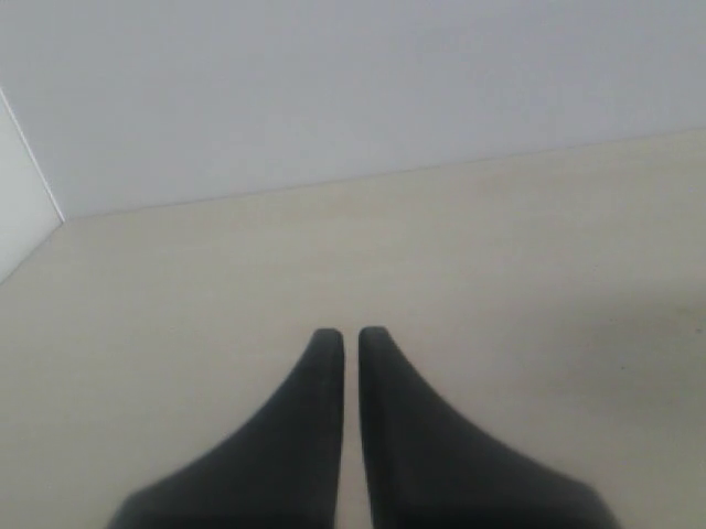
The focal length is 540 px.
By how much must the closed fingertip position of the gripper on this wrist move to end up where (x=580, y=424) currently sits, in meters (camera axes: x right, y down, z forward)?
(0.136, 0.079, 0.208)

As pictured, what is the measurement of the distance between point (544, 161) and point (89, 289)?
531mm

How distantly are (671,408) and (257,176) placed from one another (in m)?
0.52

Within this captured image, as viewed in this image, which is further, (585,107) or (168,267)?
(585,107)

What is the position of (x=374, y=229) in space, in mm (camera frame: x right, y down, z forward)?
(25, -11, 575)

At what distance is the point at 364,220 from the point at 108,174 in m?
0.35

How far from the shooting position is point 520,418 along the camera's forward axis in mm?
339

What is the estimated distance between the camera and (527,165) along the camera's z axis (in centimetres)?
65.3

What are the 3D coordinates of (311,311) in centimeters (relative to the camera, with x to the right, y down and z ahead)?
(-3.4, 6.1, 46.5)

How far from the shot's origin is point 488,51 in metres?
0.62

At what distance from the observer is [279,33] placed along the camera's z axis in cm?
60.8

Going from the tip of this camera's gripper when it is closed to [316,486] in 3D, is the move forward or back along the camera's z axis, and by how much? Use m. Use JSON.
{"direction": "back", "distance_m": 0.062}

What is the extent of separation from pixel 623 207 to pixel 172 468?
0.46 metres

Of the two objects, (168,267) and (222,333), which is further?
(168,267)

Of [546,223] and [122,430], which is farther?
[546,223]

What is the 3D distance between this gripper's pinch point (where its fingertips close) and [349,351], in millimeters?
14

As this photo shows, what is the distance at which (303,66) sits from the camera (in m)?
0.63

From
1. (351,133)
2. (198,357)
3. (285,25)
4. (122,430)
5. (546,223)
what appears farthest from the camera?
(351,133)

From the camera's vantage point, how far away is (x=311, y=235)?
58.7 cm

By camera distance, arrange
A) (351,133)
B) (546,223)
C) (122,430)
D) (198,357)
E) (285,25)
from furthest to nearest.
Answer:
(351,133), (285,25), (546,223), (198,357), (122,430)

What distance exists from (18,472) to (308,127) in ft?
1.49

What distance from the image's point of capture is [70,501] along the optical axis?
33.6 cm

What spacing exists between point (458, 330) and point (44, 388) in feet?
1.08

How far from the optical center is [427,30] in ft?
1.99

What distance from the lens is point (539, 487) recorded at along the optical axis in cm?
6.1

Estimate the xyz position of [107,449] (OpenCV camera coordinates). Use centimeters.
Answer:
(-16.4, 14.1, 37.0)

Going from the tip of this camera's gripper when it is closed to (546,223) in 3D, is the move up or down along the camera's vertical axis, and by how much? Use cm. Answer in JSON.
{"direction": "up", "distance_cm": 4.8}
